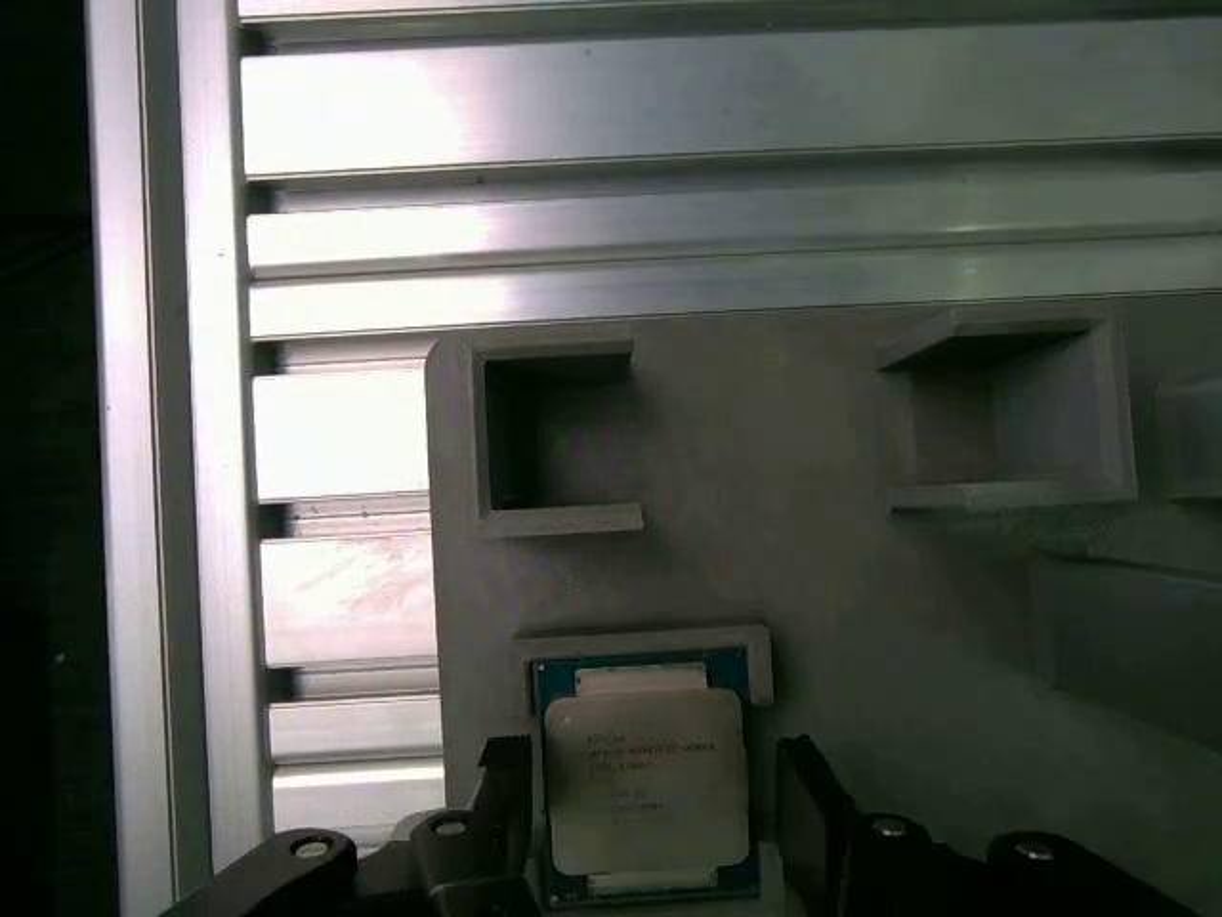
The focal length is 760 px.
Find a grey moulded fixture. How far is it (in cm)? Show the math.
Pixel: (1012, 419)
Opposite edges: (892, 416), (1126, 398)
Size in the image = √((1126 − 892)² + (416 − 398)²) = 235 px
Real size ≈ 4.9 cm
Distance = focal length × real size / size in the image = 760 × 4.9 / 235 = 15.8 cm
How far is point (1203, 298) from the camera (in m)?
0.186
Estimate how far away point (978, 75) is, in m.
0.190
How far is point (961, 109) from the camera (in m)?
0.190
